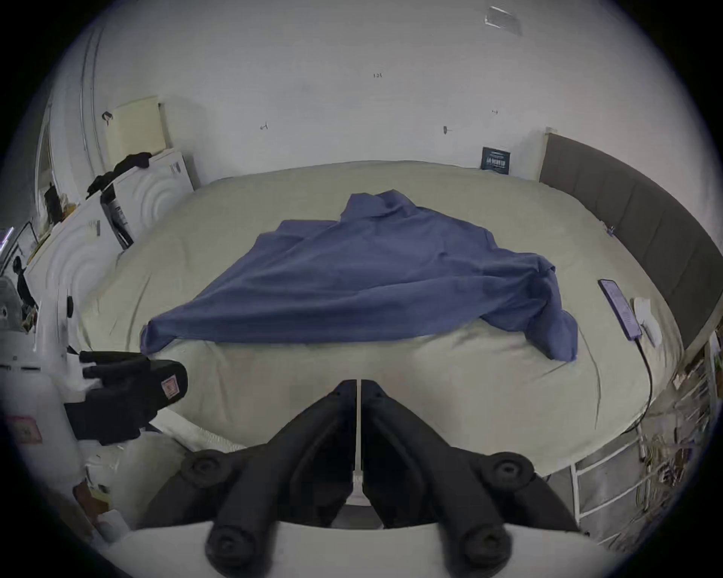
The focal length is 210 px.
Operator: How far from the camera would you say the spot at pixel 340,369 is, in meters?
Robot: approx. 0.222 meters
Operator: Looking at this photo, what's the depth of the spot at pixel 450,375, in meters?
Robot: approx. 0.210 meters
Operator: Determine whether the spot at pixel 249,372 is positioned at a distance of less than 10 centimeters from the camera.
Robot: nope
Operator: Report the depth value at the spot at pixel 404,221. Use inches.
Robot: approx. 15.7 inches
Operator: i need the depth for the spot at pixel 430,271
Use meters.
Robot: approx. 0.301 meters
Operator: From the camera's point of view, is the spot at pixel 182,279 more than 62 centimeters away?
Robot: nope
